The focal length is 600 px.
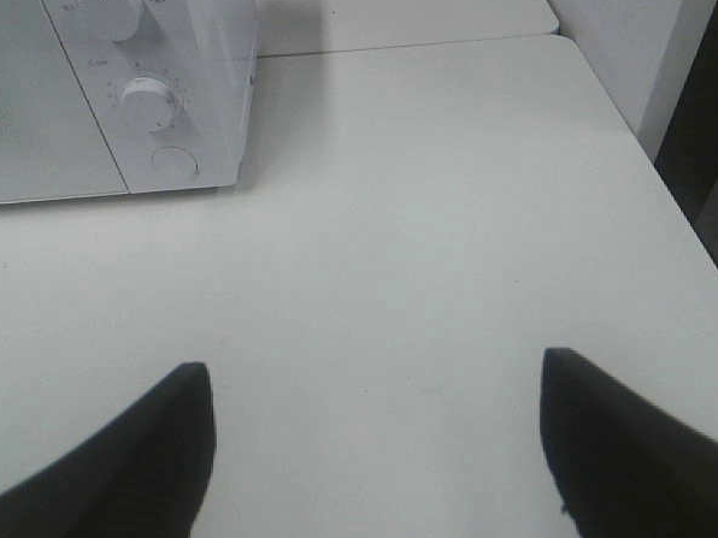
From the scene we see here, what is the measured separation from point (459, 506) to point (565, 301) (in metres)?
0.165

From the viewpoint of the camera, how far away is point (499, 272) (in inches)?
17.47

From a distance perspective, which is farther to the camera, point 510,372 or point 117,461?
point 510,372

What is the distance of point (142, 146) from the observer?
0.472m

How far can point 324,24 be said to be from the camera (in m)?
0.708

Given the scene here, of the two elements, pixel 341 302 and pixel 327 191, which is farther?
pixel 327 191

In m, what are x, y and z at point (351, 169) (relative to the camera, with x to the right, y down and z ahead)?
(-0.007, -0.089, 0.532)

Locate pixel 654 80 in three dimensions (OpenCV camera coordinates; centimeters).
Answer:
(25.1, -16.1, 50.5)

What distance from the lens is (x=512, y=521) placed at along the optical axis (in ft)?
1.074

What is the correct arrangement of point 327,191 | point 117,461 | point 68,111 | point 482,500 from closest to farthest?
point 117,461 < point 482,500 < point 68,111 < point 327,191

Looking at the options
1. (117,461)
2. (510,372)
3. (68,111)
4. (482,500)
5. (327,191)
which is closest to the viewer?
(117,461)

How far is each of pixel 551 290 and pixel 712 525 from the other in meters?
0.377

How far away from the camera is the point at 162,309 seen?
1.432ft

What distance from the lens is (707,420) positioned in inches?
14.19

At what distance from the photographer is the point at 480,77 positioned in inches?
24.52

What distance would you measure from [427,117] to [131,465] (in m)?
0.534

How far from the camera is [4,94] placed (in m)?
0.434

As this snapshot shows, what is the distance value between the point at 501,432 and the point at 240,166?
32.4 centimetres

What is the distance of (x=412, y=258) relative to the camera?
45.7cm

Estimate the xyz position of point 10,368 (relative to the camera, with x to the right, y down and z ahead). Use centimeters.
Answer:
(-23.0, 6.6, 40.9)

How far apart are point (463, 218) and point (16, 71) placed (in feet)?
1.124

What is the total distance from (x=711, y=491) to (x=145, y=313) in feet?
1.351

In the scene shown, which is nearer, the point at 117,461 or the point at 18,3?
the point at 117,461
